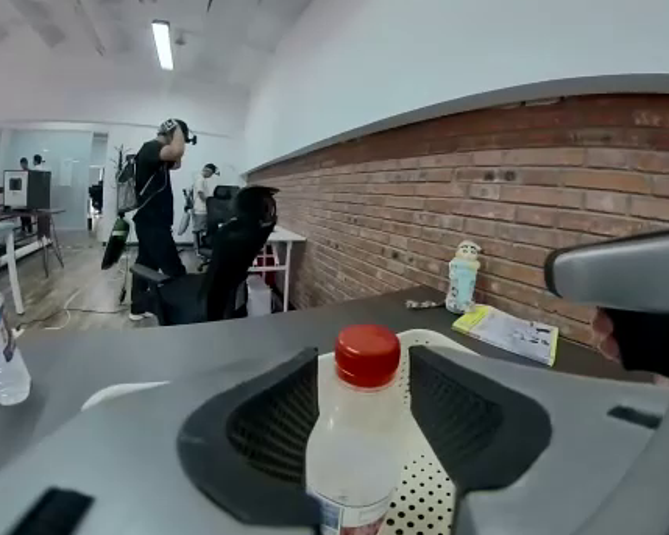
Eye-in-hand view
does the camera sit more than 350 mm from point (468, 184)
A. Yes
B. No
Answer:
A
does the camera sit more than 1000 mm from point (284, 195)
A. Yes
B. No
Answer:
A
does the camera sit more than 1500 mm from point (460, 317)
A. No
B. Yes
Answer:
A
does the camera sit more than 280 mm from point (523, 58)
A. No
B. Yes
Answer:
B
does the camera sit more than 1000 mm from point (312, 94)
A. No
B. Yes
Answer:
B
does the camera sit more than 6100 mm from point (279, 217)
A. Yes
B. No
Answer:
B
